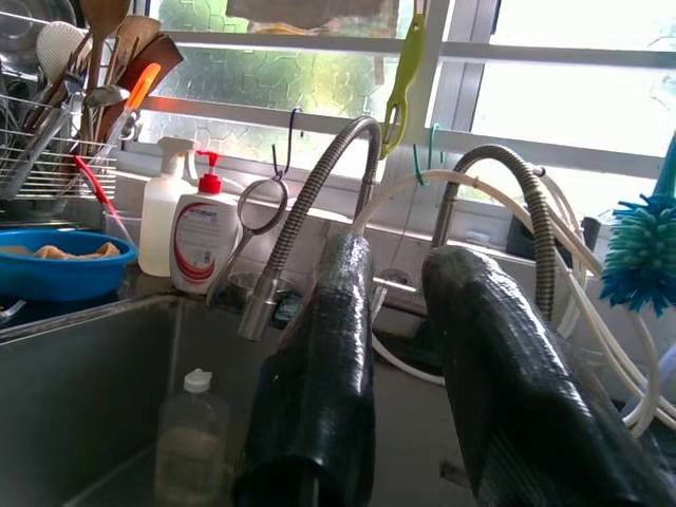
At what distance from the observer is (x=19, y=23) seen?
0.591m

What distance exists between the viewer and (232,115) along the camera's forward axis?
61.6 centimetres

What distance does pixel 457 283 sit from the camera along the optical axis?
0.255ft

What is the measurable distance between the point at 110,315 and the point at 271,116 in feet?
1.080

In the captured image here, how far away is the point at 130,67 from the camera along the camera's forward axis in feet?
2.000

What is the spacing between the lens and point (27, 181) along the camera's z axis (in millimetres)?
537

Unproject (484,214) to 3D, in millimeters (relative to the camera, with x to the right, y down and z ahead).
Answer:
(189, -41, 553)

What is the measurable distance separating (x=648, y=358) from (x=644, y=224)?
10.4 cm

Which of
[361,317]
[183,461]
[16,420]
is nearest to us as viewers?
[361,317]

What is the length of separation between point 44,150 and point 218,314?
31.3 cm

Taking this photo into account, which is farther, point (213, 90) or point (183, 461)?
point (213, 90)

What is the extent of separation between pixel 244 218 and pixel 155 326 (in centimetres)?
18.2

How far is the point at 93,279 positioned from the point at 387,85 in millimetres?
434

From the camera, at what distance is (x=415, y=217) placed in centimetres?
51.3

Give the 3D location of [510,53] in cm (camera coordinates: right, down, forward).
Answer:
(19.5, -22.1, 48.0)

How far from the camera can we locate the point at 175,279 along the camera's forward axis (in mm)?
566

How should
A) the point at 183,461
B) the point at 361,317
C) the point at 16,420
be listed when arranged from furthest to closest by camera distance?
the point at 183,461 → the point at 16,420 → the point at 361,317

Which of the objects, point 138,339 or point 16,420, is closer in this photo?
point 16,420

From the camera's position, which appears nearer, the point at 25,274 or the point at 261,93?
the point at 25,274

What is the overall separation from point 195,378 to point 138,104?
0.425m

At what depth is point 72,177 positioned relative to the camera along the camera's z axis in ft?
1.942

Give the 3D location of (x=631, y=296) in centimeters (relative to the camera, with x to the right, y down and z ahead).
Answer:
(20.5, 3.5, 29.4)

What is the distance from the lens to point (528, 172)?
348mm
